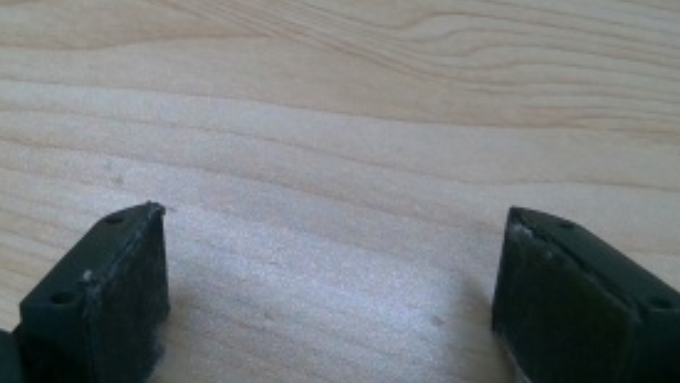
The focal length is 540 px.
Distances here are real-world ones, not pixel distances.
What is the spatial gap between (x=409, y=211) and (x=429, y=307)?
0.022 metres

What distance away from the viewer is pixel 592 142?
132mm

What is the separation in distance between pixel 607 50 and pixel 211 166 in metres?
0.107

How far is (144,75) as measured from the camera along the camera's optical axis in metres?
0.132

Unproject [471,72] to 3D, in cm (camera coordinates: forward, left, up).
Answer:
(14.1, -3.2, 3.0)

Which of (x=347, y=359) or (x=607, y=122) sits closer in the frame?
(x=347, y=359)

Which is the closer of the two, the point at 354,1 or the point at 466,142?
the point at 466,142

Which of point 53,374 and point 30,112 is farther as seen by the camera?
point 30,112

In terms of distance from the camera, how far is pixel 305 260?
4.31 inches

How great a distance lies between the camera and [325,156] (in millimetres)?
123

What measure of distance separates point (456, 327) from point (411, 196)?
30 millimetres

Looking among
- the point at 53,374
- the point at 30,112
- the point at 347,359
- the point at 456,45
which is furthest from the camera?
the point at 456,45

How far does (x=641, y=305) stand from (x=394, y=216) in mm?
59

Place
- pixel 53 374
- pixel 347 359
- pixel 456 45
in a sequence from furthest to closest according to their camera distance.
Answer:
pixel 456 45 → pixel 347 359 → pixel 53 374

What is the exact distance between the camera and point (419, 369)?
100 millimetres

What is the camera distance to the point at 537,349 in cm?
8.1

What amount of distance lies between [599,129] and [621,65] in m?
0.024

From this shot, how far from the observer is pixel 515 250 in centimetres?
8.9

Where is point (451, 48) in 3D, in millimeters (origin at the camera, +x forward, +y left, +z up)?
(145, -28, 37)

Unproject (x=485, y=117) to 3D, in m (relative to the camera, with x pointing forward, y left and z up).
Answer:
(0.133, -0.034, 0.017)

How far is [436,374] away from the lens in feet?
0.327

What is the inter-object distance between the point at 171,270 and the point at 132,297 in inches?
1.41

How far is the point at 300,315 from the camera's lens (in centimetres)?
10.3
